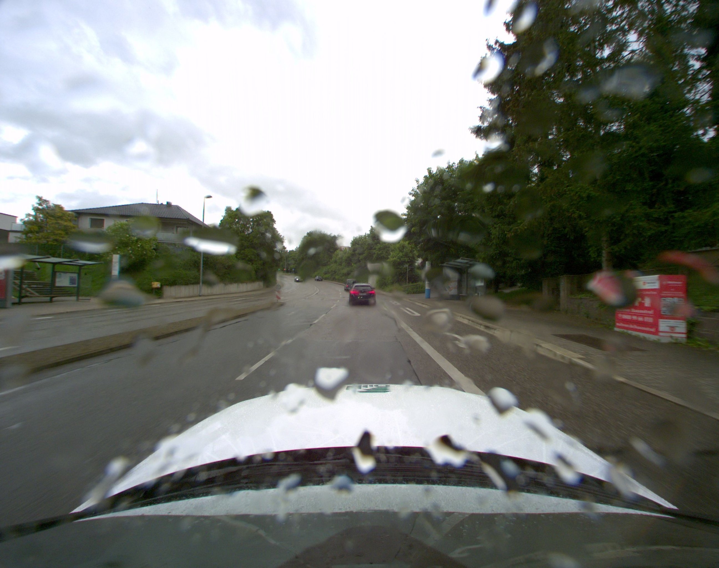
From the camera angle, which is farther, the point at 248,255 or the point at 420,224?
the point at 248,255

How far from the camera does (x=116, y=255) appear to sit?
23.5m

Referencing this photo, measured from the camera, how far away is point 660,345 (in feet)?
19.9

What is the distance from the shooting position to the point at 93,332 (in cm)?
879

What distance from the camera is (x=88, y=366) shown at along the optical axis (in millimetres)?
5059

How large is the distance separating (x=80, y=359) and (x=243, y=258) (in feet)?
121

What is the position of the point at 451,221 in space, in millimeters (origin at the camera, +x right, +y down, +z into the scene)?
(6273, -4338, 19414)

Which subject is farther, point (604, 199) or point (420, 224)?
point (420, 224)

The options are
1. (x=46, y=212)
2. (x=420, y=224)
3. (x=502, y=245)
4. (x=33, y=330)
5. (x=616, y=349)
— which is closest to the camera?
(x=616, y=349)

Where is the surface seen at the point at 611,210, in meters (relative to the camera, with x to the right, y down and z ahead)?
(8.20, -2.35, 8.94)

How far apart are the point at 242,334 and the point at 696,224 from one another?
43.1 ft

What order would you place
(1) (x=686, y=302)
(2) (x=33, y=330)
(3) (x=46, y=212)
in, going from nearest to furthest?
(1) (x=686, y=302)
(2) (x=33, y=330)
(3) (x=46, y=212)

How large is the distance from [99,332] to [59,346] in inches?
80.9

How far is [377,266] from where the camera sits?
2236 inches

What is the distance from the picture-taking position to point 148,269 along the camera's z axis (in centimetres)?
2467

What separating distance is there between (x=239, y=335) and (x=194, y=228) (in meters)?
38.1

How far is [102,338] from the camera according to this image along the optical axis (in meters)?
7.75

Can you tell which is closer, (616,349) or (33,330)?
(616,349)

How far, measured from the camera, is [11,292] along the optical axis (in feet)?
46.9

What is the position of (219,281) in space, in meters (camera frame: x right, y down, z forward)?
(-16.87, -0.13, 31.26)

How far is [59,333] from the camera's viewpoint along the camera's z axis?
28.9 ft

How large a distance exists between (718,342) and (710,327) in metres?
0.40

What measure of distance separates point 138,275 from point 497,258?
3109 cm
